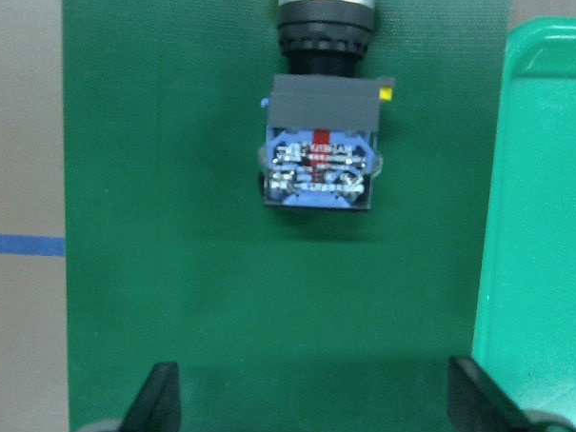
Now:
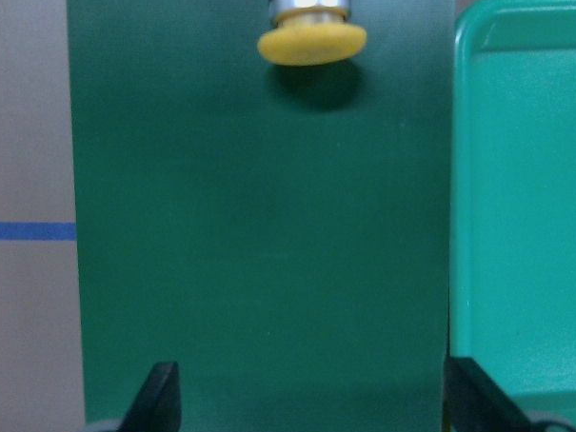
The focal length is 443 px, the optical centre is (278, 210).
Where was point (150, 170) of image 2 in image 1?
[150, 204]
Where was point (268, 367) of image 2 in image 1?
[269, 425]
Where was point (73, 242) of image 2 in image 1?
[62, 257]
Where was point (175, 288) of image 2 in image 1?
[172, 335]
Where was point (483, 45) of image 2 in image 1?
[525, 70]
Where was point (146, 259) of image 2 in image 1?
[140, 302]
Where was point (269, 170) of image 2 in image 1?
[285, 211]
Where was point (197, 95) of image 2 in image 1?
[208, 121]
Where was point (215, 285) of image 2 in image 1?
[216, 334]
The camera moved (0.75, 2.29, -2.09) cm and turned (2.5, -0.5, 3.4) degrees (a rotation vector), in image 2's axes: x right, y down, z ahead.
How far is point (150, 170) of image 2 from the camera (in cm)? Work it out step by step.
In image 1: (150, 204)
Lens distortion: small
With the camera's turn undone = (150, 204) rotated by (-2.5, 0.5, -3.4) degrees = (155, 231)
Disparity in y = 231 - 170 = 61 px
Pixels from centre = 231 - 210 = 21 px
Depth = (focal length × move down - pixels from centre × move ahead) / disparity = (443 × 2.29 - 21 × (-2.09)) / 61 = (1014.47 - (-43.89)) / 61 = 1058.36 / 61 = 17.4 cm
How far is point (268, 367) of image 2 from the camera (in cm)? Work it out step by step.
In image 1: (269, 425)
Lens distortion: small
With the camera's turn undone = (269, 425) rotated by (-2.5, 0.5, -3.4) degrees = (286, 449)
Disparity in y = 449 - 367 = 82 px
Pixels from centre = 449 - 210 = 239 px
Depth = (focal length × move down - pixels from centre × move ahead) / disparity = (443 × 2.29 - 239 × (-2.09)) / 82 = (1014.47 - (-499.51)) / 82 = 1513.98 / 82 = 18.5 cm
